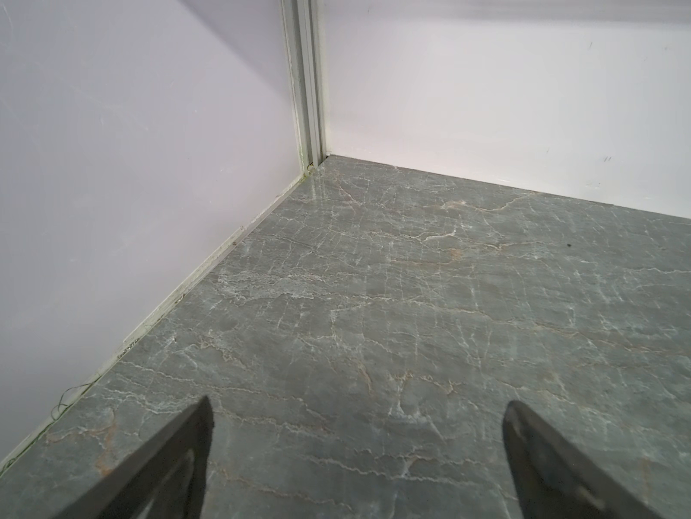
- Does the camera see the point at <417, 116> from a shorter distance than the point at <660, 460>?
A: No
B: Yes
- A
